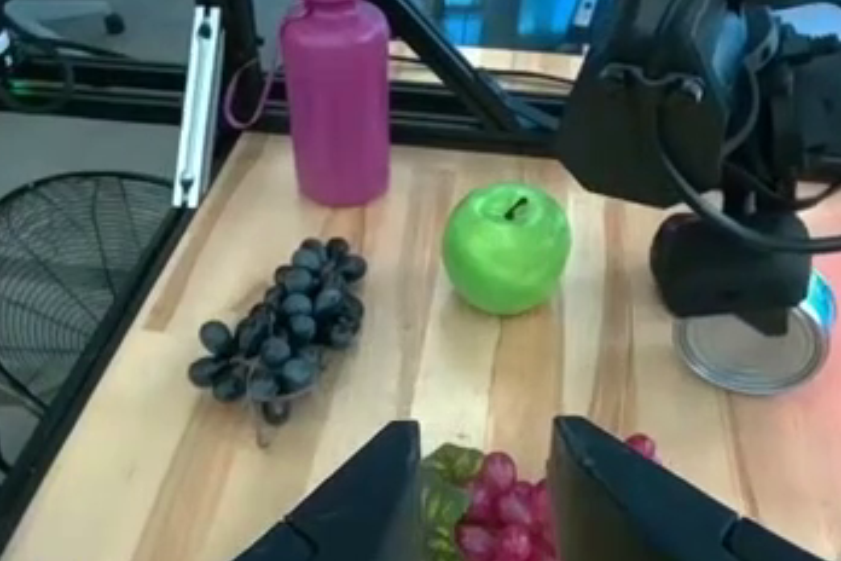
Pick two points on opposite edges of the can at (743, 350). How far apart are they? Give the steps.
True size ≈ 8.2 cm
Edge pixels: (692, 369), (835, 318)
Size in pixels = sqrt((835 - 692)^2 + (369 - 318)^2) = 152 px
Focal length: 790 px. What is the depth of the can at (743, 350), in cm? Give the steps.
Distance from the camera = focal length * true size / size in pixels = 790 * 8.2 / 152 = 42.6 cm
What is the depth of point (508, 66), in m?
0.755
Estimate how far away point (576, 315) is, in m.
0.515
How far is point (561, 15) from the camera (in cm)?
257.6
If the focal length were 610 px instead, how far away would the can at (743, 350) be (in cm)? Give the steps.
Distance from the camera = focal length * true size / size in pixels = 610 * 8.2 / 152 = 32.9 cm
